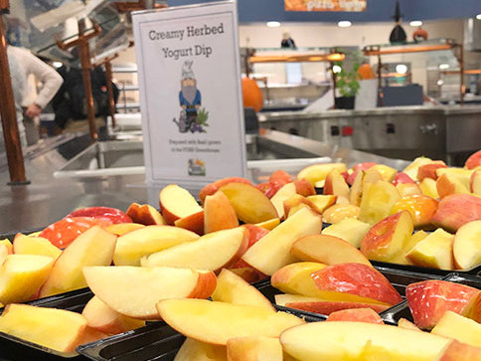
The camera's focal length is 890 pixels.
At what distance from the camera does the black plastic tray at 151,360 appear?
Options: 46 cm | 17 cm | 28 cm | 75 cm
46 cm
